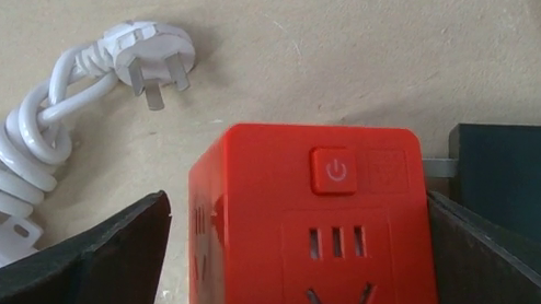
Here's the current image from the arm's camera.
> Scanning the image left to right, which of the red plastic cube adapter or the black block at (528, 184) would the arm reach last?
the black block
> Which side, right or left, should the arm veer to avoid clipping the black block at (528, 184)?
left
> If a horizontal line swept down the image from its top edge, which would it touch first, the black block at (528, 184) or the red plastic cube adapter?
the black block
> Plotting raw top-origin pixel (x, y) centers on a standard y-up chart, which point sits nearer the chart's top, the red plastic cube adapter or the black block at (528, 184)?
the red plastic cube adapter
